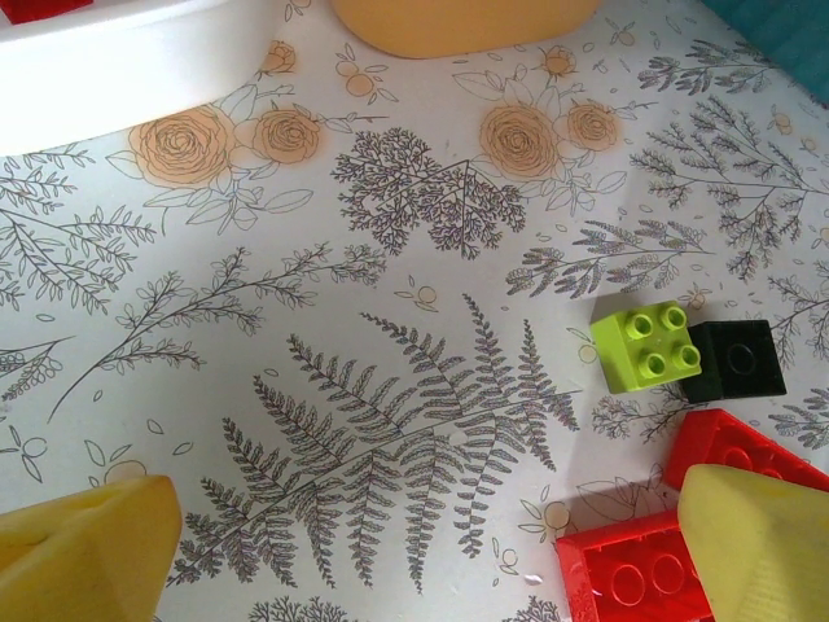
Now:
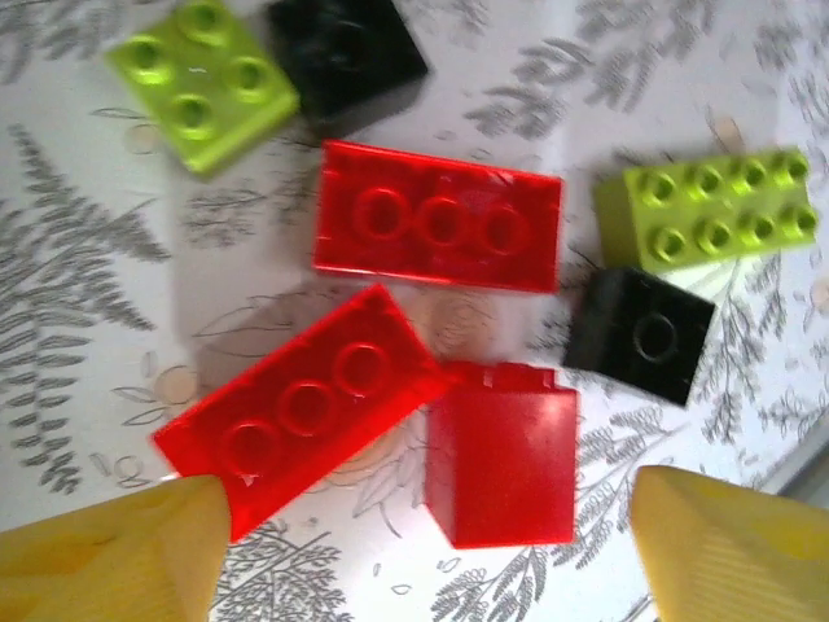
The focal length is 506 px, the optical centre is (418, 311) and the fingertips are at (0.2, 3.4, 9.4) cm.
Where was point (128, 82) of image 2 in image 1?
[622, 332]
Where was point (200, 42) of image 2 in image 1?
[666, 327]
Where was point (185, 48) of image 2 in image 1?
[658, 327]
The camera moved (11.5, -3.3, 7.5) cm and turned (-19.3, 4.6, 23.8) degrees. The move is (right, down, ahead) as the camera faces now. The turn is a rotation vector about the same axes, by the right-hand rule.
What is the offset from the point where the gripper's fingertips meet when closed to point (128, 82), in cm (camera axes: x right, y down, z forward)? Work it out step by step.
Same point in image 1: (622, 332)
Lens distortion: small
Corrected for the turn = (622, 332) rotated by (19.3, -4.6, -23.8) degrees = (544, 82)
Parallax in x = 544 - 128 = 416 px
Pixels from centre = 544 - 418 = 126 px
Depth = (focal length · move right - pixels from centre · move ahead) / parallax = (506 · 11.5 - 126 · 7.5) / 416 = (5819 - 945) / 416 = 4874 / 416 = 11.7 cm
Right of the camera = (x - centre x) · depth / focal length = (128 - 418) · 11.7 / 506 = -6.7 cm
Down from the camera = (y - centre y) · depth / focal length = (82 - 311) · 11.7 / 506 = -5.3 cm
From the fingertips = (right, down, depth) - fingertips = (-6.7, -5.3, 11.7) - (0.2, 3.4, 9.4) = (-6.9, -8.7, 2.3) cm
Is that point where the fingertips would close? no
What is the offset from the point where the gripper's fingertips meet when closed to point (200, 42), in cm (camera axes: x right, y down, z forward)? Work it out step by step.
Same point in image 1: (666, 327)
Lens distortion: small
Corrected for the turn = (666, 327) rotated by (19.3, -4.6, -23.8) degrees = (585, 58)
Parallax in x = 585 - 200 = 385 px
Pixels from centre = 585 - 418 = 167 px
Depth = (focal length · move right - pixels from centre · move ahead) / parallax = (506 · 11.5 - 167 · 7.5) / 385 = (5819 - 1252.5) / 385 = 4566.5 / 385 = 11.9 cm
Right of the camera = (x - centre x) · depth / focal length = (200 - 418) · 11.9 / 506 = -5.1 cm
Down from the camera = (y - centre y) · depth / focal length = (42 - 311) · 11.9 / 506 = -6.3 cm
From the fingertips = (right, down, depth) - fingertips = (-5.1, -6.3, 11.9) - (0.2, 3.4, 9.4) = (-5.3, -9.7, 2.5) cm
Is that point where the fingertips would close? no
